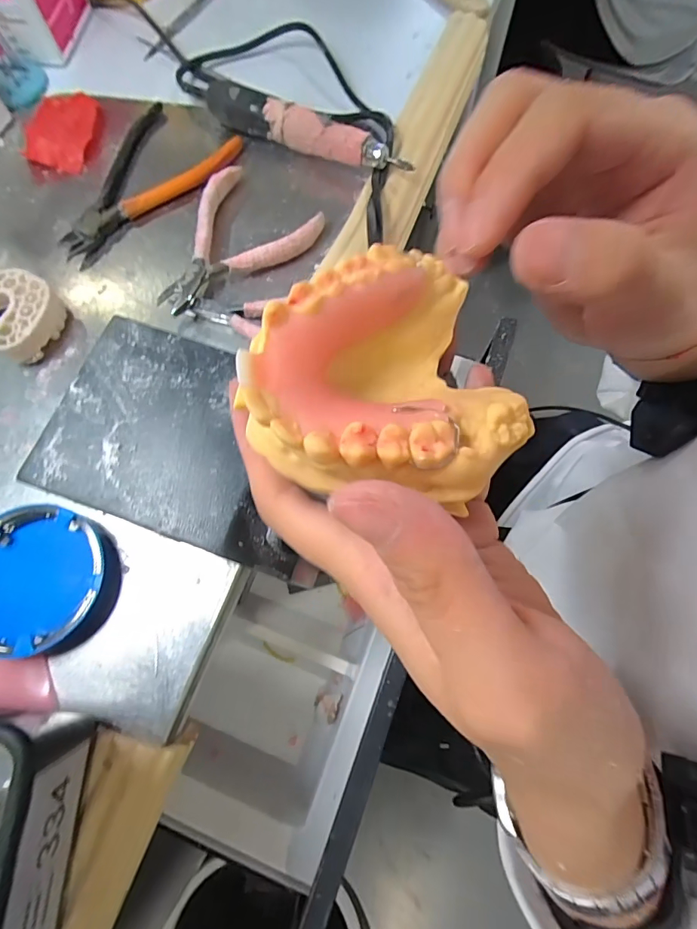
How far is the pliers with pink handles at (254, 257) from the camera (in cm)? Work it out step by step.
Edge pixels: (238, 165), (159, 305)
True span ≈ 11.2 cm
Apparent span = sqrt((238 - 159)^2 + (305 - 165)^2) = 161 px
Focal length ≈ 440 px
Distance from the camera = focal length * true span / apparent span = 440 * 11.2 / 161 = 30.6 cm
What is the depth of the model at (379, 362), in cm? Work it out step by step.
Edge pixels: (234, 407), (529, 407)
True span ≈ 7.9 cm
Apparent span = 529 - 234 = 295 px
Distance from the camera = focal length * true span / apparent span = 440 * 7.9 / 295 = 11.8 cm
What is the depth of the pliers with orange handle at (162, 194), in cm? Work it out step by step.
Edge pixels: (76, 257), (235, 135)
True span ≈ 14.8 cm
Apparent span = sqrt((235 - 76)^2 + (257 - 135)^2) = 200 px
Distance from the camera = focal length * true span / apparent span = 440 * 14.8 / 200 = 32.6 cm
